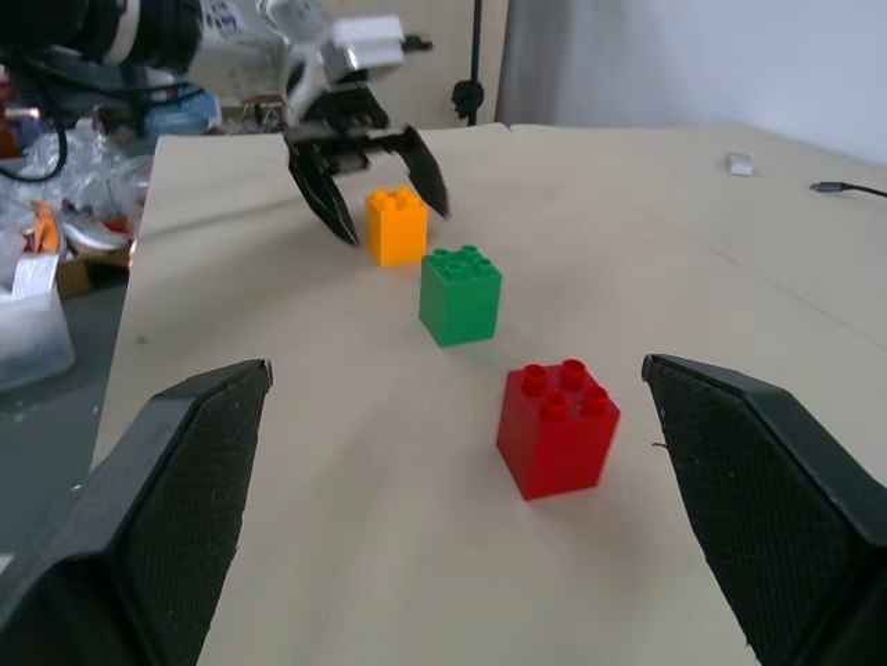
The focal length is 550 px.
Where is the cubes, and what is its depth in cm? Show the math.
Location: (460, 296)
Endpoints: (457, 344), (463, 246)
Span in the image = √((463 - 457)² + (344 - 246)²) = 98 px
Physical span ≈ 5.0 cm
Distance = focal length × physical span / span in the image = 550 × 5.0 / 98 = 28.1 cm
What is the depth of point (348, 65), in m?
0.309
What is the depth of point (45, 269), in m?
1.214
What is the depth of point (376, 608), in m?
0.164
